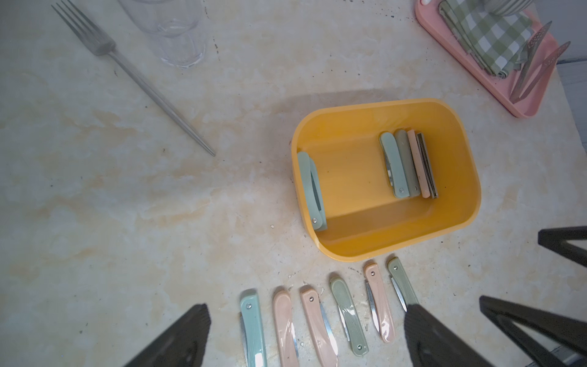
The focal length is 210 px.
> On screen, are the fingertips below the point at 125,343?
No.
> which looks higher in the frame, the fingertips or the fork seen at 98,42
The fork seen at 98,42.
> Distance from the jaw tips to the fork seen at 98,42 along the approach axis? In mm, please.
About 233 mm.
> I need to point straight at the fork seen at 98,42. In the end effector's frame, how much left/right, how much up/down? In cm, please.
Left by 23.8 cm; up by 12.4 cm.
